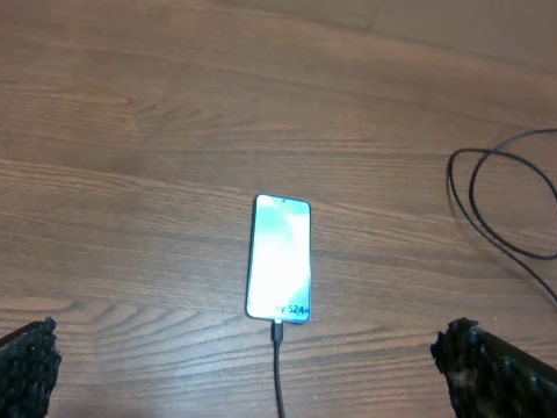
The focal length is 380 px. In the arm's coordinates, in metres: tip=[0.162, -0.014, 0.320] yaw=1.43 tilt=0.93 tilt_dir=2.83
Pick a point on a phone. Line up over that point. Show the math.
Phone: at (279, 285)
Where the gripper would land: (165, 380)
Offset right in the picture ≈ 0.123 m
Offset up in the picture ≈ 0.106 m
Picture right, in the arm's axes = (cos(yaw), sin(yaw)) = (cos(1.43), sin(1.43)) = (0.140, 0.990)
Picture up, in the arm's axes = (-sin(yaw), cos(yaw)) = (-0.990, 0.140)
Move = offset right * picture right + offset up * picture up = 0.123 * (0.140, 0.990) + 0.106 * (-0.990, 0.140) = (-0.088, 0.137) m
New position = tip + move = (0.162, -0.014) + (-0.088, 0.137) = (0.074, 0.123) m
Length of the move = sqrt((-0.088)^2 + 0.137^2) = 0.163 m
Lined up before moving (within 0.02 m)? 0.163 >= 0.02, so no
